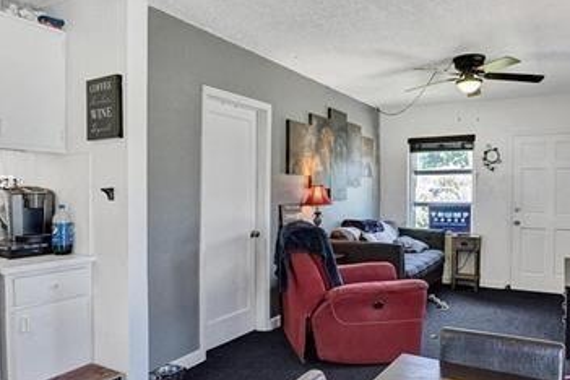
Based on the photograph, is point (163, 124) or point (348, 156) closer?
point (163, 124)

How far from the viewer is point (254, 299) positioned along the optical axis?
13.9ft

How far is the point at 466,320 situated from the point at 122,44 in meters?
3.95

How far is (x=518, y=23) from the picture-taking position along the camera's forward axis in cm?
313

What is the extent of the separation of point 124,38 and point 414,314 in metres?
2.65

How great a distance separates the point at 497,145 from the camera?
5.75 m

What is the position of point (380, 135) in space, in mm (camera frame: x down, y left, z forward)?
(-796, -1417, 6642)

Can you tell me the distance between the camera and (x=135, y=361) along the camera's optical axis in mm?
2702

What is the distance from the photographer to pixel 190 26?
3336 millimetres

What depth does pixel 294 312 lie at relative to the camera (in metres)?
3.58

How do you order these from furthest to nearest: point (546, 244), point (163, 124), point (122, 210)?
point (546, 244) > point (163, 124) > point (122, 210)

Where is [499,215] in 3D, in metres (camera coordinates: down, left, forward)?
(0.32, -2.77, 5.78)

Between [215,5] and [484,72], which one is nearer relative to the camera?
[215,5]

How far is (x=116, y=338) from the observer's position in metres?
2.73

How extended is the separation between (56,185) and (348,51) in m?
2.47

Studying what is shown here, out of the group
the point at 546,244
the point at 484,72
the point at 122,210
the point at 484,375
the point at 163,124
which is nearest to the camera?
the point at 484,375

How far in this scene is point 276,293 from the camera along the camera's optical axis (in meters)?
4.33

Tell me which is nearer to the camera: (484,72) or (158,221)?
(158,221)

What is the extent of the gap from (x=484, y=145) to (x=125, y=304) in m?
4.88

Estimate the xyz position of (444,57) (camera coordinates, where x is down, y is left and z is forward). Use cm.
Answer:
(-118, -142, 399)

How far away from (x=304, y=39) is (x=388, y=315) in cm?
221

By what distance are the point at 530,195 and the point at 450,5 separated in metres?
3.61

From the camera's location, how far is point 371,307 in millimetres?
3281
